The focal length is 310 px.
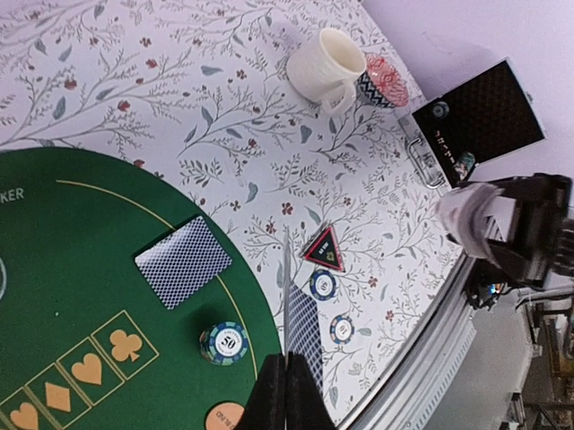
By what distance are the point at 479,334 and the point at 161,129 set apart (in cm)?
72.5

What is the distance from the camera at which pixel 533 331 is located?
0.783m

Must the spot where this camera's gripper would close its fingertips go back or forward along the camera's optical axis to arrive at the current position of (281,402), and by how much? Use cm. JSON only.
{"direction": "back", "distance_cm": 2.6}

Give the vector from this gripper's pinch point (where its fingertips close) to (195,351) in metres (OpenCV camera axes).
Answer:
(-0.089, 0.089, 0.182)

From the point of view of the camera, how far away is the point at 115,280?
25.4 centimetres

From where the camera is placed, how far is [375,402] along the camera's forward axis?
37.1 centimetres

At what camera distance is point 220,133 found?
356mm

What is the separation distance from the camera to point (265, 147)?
38.5cm

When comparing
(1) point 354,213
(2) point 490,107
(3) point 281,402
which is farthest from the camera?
(2) point 490,107

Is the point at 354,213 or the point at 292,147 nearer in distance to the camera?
the point at 292,147

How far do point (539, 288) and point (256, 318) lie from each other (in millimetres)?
283

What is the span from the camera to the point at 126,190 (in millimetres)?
282

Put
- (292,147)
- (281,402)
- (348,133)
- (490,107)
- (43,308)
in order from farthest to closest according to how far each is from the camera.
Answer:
(490,107) > (348,133) > (292,147) > (43,308) > (281,402)

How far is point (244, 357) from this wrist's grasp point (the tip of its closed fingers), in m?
0.235

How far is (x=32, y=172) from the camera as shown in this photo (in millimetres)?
232

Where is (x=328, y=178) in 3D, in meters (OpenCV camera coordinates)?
(0.062, -0.046, 0.428)

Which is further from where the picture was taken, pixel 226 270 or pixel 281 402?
pixel 226 270

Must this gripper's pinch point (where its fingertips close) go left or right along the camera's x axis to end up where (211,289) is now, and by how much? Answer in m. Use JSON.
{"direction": "left", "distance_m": 0.076}

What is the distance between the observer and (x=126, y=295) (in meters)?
0.257

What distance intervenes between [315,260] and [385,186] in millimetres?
202

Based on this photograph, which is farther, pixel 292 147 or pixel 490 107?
pixel 490 107

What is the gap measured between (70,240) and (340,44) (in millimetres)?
450

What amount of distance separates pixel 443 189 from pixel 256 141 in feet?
1.338

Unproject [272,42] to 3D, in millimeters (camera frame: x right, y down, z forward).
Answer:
(-20, -275, 447)

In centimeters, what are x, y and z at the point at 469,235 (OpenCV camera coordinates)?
(12.2, 1.6, 17.7)

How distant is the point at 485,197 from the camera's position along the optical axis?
173mm

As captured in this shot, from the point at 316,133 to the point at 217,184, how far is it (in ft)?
0.586
